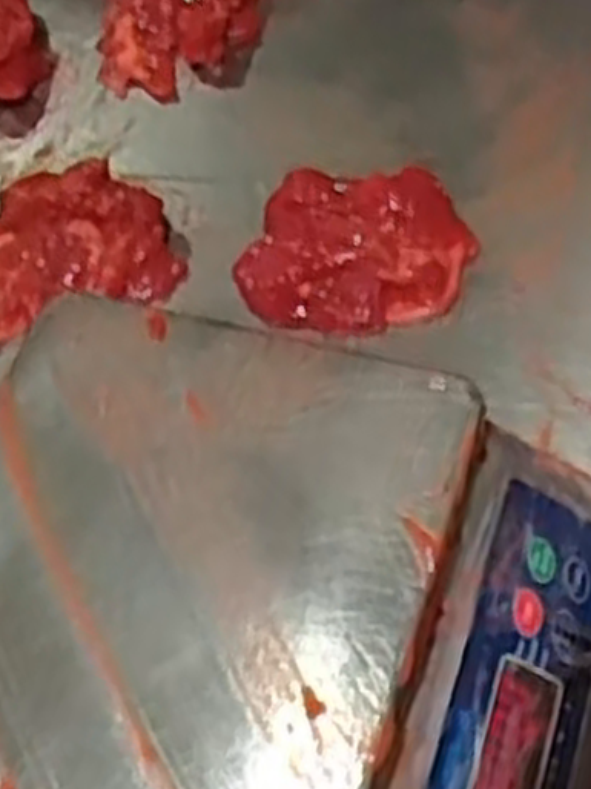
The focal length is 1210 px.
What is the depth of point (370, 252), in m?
0.614
